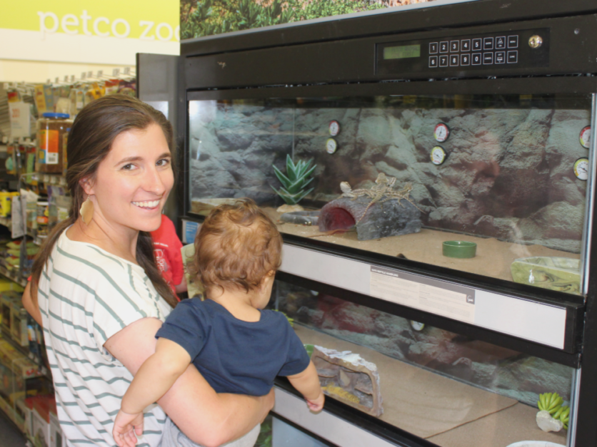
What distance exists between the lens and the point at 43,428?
283 centimetres

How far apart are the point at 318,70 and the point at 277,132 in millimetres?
489

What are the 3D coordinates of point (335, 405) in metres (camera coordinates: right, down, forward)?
(0.10, 0.51, 1.53)

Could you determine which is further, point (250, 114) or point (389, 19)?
point (250, 114)

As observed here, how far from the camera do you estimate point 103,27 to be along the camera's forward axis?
5.56 metres

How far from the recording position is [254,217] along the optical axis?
123 cm

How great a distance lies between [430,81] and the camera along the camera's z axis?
1.19 m

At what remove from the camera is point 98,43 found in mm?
5535

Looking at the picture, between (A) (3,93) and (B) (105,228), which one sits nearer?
(B) (105,228)

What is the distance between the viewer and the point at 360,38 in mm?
1309

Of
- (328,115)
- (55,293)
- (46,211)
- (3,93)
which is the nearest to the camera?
(55,293)

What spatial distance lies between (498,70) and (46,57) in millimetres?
5372

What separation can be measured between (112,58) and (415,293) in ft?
17.2

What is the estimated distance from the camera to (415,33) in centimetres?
120

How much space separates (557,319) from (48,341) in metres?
1.09

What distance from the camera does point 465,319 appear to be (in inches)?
45.6

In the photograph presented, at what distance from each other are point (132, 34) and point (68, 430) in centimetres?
527

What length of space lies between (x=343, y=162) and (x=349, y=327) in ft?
1.77

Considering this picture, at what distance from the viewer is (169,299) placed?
52.6 inches

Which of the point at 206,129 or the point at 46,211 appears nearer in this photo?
the point at 206,129

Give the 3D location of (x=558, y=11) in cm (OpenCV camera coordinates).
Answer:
(47, -39, 99)

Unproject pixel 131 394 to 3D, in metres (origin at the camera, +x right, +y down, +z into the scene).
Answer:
(-0.32, 0.33, 1.05)

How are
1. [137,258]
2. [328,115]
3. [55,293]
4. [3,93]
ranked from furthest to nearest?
[3,93] → [328,115] → [137,258] → [55,293]
